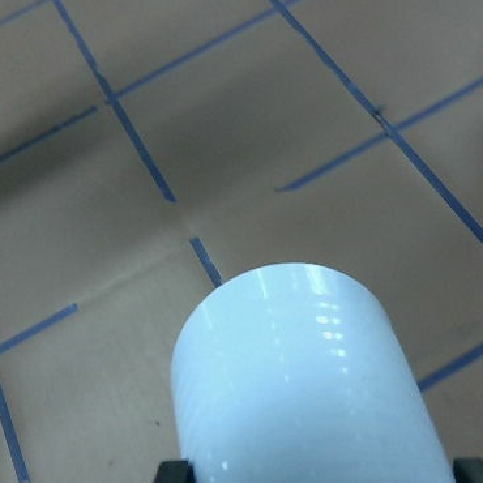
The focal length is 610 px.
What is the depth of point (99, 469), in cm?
54.3
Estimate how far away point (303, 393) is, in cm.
15.0
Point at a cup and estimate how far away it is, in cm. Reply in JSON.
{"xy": [324, 482], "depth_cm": 13.2}
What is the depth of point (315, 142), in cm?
65.8
